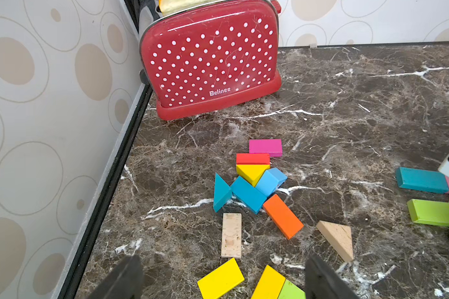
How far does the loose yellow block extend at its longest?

2.4 inches

